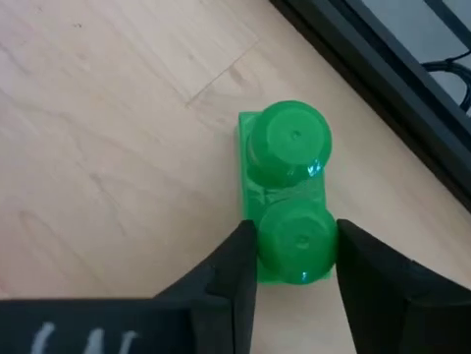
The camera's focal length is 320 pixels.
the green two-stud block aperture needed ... 3 cm.
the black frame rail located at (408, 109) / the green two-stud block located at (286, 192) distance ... 6 cm.
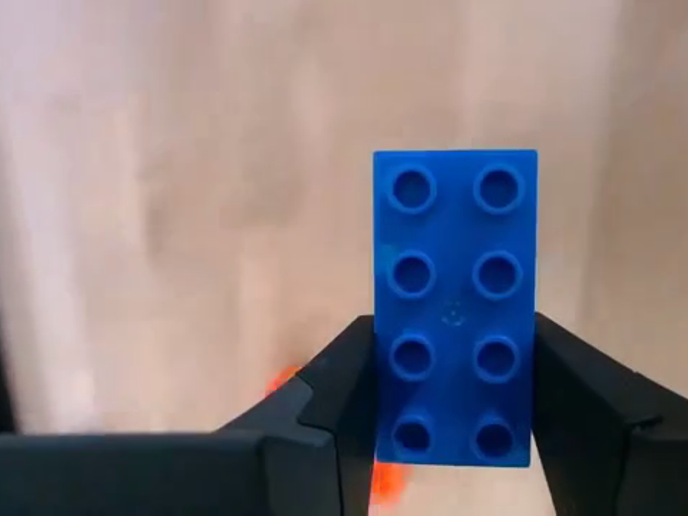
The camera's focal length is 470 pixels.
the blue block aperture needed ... 3 cm.
